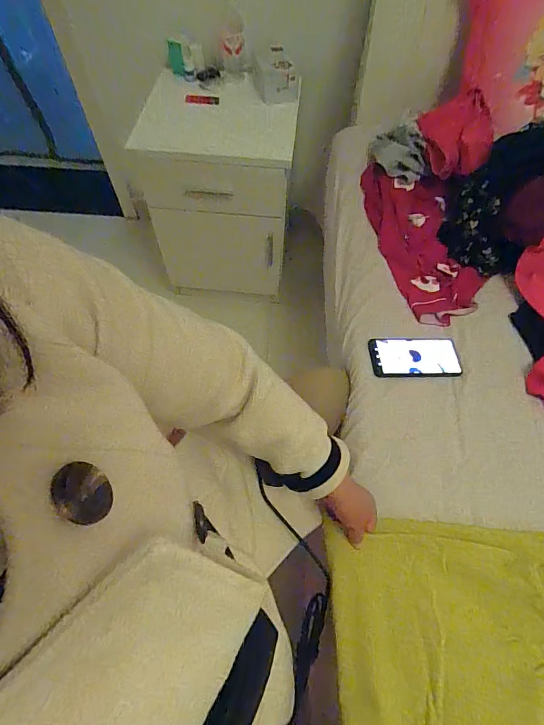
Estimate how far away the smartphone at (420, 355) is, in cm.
71.5
